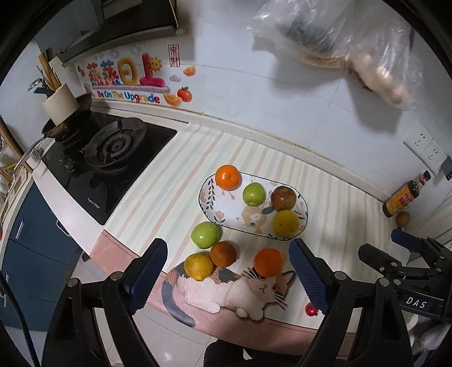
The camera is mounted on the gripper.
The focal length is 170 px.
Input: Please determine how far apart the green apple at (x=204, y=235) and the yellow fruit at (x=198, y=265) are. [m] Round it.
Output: 0.07 m.
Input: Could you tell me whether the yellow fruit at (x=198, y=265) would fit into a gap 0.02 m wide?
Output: No.
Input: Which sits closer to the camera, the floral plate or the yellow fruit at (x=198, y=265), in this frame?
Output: The yellow fruit.
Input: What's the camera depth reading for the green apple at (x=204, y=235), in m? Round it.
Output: 0.34 m.
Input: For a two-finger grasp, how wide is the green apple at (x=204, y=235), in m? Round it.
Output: 0.06 m.
